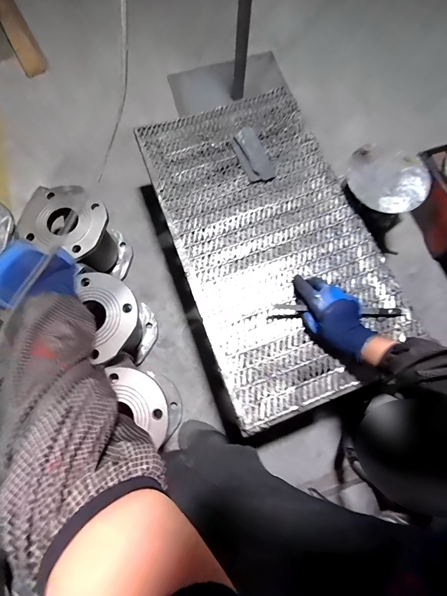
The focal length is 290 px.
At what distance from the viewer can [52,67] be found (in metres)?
1.03

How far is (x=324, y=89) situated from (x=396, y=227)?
844mm

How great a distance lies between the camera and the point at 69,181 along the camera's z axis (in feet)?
2.92

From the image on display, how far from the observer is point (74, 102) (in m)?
0.96

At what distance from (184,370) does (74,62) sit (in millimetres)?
1101

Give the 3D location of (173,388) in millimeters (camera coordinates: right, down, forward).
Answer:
(-121, 221, 702)

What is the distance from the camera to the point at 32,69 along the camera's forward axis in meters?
0.99

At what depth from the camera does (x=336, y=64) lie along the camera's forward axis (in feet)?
3.47

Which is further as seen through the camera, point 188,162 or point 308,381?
point 188,162

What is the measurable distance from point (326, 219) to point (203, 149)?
322 millimetres

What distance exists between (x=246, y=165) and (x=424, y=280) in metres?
0.56

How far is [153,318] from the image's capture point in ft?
2.45

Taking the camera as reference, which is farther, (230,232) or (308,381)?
(230,232)

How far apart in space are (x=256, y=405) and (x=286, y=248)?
31.5cm

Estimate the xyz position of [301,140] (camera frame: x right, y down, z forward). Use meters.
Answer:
(0.181, -0.365, 0.669)

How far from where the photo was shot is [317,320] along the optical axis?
1.669 ft

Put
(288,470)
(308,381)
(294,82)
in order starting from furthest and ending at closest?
(294,82) > (288,470) > (308,381)

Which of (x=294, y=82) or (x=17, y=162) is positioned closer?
(x=17, y=162)

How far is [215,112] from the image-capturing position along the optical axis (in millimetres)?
691

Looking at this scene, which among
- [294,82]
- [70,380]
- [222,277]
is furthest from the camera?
[294,82]

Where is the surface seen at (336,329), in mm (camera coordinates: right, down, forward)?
(192, 54, 489)

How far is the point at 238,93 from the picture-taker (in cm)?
93.9

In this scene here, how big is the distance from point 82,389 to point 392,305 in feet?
1.81
